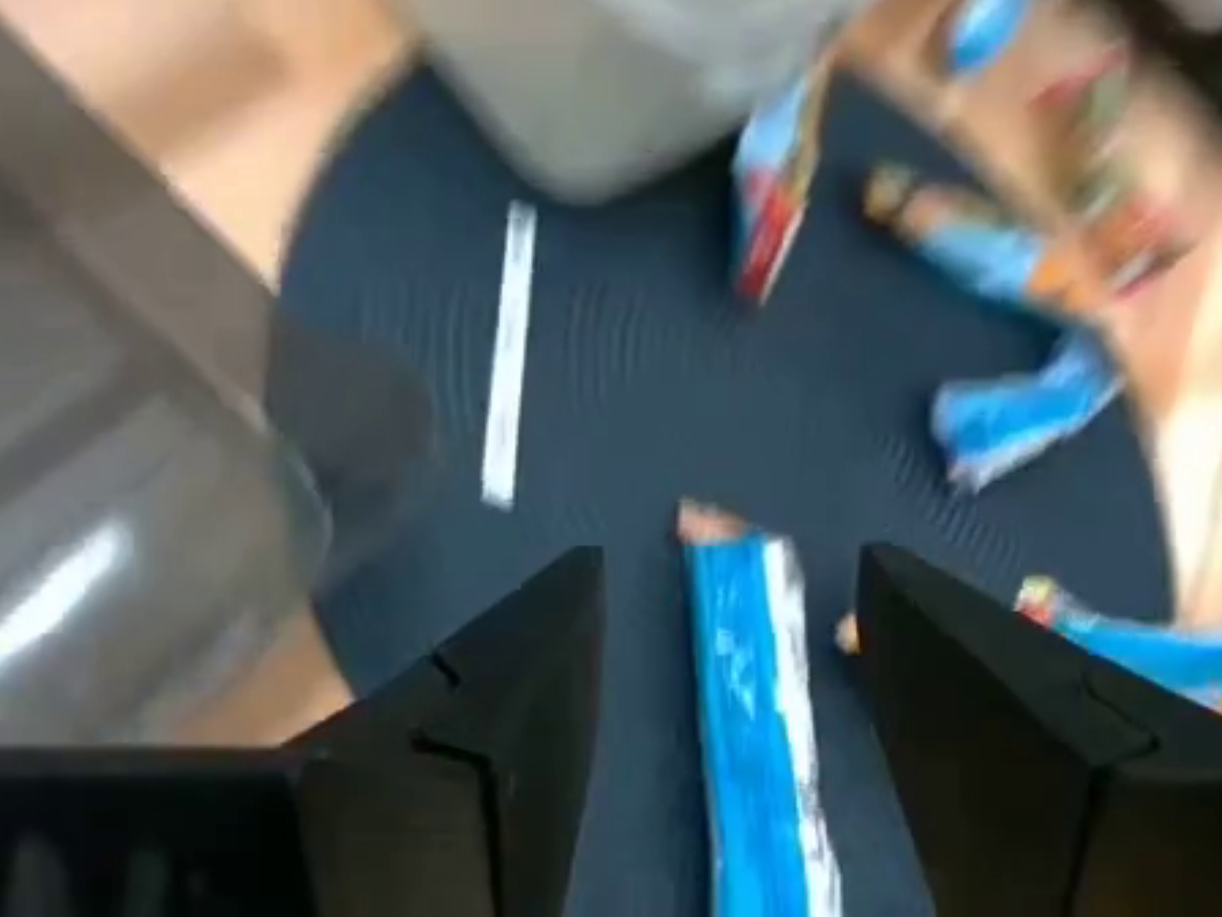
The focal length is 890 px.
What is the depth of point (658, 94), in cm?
26.5
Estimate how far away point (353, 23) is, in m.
0.29
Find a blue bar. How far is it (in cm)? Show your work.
Location: (748, 700)
Opposite edges: (700, 730), (812, 722)
Span in pixels = sqrt((812 - 700)^2 + (730 - 722)^2) = 112 px
Real span ≈ 3.1 cm
Depth = focal length * real span / span in pixels = 890 * 3.1 / 112 = 24.6 cm
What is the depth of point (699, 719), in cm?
25.5
